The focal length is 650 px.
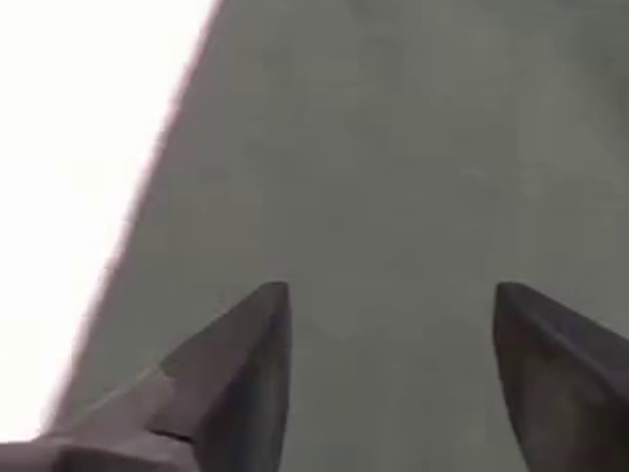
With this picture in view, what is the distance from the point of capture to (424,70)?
8.40 inches

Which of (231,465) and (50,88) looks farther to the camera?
(50,88)

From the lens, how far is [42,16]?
0.21 metres

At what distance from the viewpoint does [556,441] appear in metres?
0.08

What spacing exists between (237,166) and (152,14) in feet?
0.20

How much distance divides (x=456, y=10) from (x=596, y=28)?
0.05 meters

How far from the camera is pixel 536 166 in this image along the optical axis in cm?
20.6

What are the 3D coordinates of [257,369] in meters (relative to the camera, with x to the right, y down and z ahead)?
(-0.007, 0.016, 0.079)

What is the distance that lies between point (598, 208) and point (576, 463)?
0.14 m

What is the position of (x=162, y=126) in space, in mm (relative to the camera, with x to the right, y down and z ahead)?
(-49, -35, 206)

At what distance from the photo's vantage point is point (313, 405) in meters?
0.19

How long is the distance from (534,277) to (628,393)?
13.4 cm

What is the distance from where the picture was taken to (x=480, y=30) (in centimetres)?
21.7

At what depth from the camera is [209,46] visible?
0.21 m

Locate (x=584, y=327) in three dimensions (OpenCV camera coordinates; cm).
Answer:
(3.6, 1.2, 8.6)

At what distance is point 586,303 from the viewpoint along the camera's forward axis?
0.639 ft

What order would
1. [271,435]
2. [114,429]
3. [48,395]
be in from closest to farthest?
[114,429]
[271,435]
[48,395]

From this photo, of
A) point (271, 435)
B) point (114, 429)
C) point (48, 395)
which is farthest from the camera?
point (48, 395)

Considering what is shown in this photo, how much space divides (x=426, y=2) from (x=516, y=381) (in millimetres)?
161

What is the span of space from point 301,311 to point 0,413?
8.9 cm

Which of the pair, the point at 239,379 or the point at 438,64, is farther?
the point at 438,64

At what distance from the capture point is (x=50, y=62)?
0.690 feet

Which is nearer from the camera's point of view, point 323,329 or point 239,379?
point 239,379
